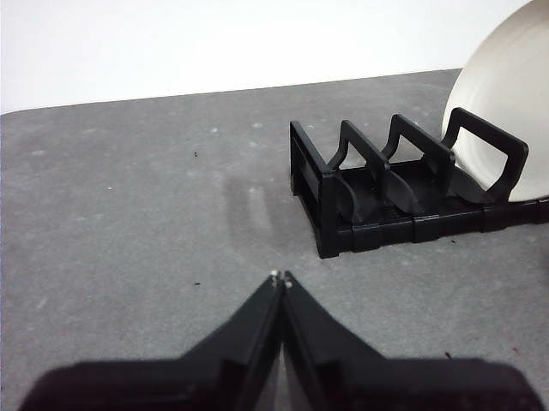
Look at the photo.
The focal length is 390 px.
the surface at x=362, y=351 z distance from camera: 81 mm
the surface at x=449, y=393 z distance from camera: 52 mm
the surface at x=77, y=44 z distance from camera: 683 mm
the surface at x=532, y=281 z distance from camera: 295 mm
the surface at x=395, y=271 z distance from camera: 310 mm
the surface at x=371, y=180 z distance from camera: 404 mm
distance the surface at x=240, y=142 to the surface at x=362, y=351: 484 mm
